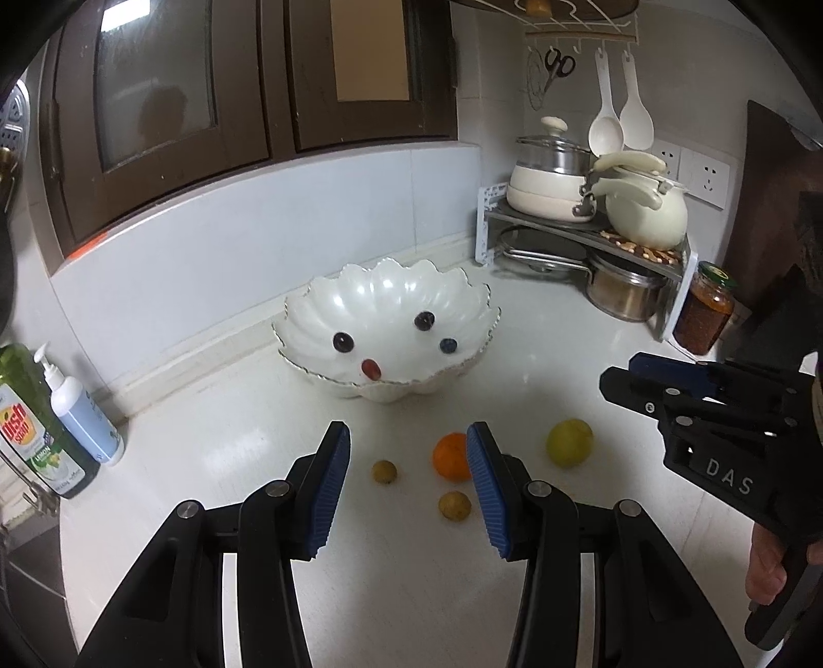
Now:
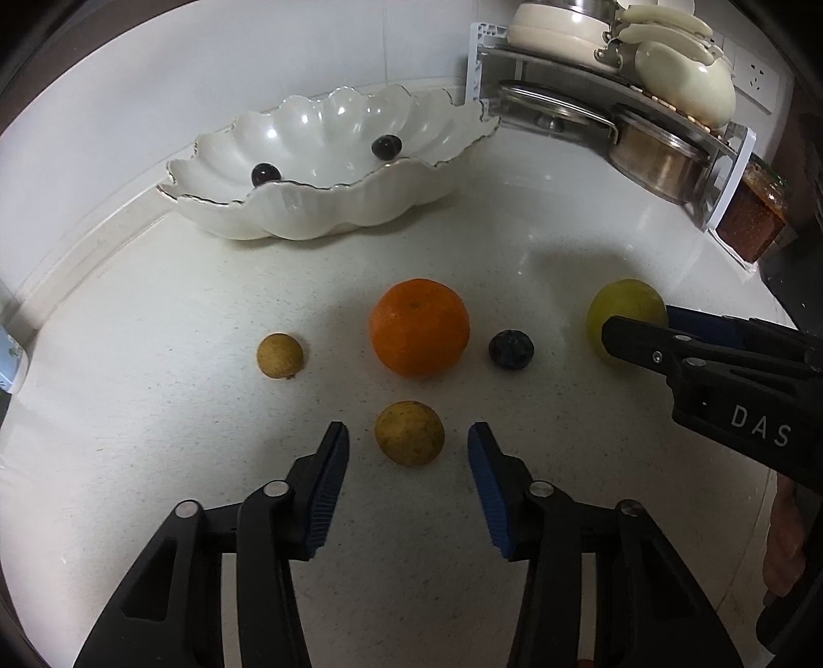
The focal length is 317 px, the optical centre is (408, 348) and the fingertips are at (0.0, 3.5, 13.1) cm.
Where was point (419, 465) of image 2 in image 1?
[460, 520]
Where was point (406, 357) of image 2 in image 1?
[452, 471]
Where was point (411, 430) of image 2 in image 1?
[456, 503]
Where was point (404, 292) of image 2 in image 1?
[450, 440]
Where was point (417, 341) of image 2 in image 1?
[458, 464]
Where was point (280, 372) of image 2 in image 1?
[384, 480]
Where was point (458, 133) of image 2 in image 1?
[471, 312]
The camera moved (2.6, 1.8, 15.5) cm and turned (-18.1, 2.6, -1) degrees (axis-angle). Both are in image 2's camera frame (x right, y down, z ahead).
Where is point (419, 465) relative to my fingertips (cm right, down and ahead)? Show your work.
Match in image 1: (460, 520)
Lens distortion: too large to triangulate
Depth ≈ 11.8 cm
Right of the camera ≈ 0.5 cm
Down from the camera ≈ 4.5 cm
Offset = (right, down, depth) - fingertips = (0.5, 4.5, 11.8) - (0.0, 3.5, 13.1) = (0.5, 1.0, -1.3) cm
Between the fingers? yes
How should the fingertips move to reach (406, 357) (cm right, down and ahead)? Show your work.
Match in image 1: (452, 471)
Lens distortion: too large to triangulate
Depth ≈ 13.1 cm
Right of the camera = (x - centre x) × depth / focal length = (406 - 408) × 13.1 / 317 = -0.1 cm
Down from the camera = (y - centre y) × depth / focal length = (357 - 348) × 13.1 / 317 = 0.4 cm
Offset = (right, down, depth) - fingertips = (-0.1, 0.4, 13.1) - (0.0, 3.5, 13.1) = (-0.1, -3.1, 0.0) cm
Between the fingers? no
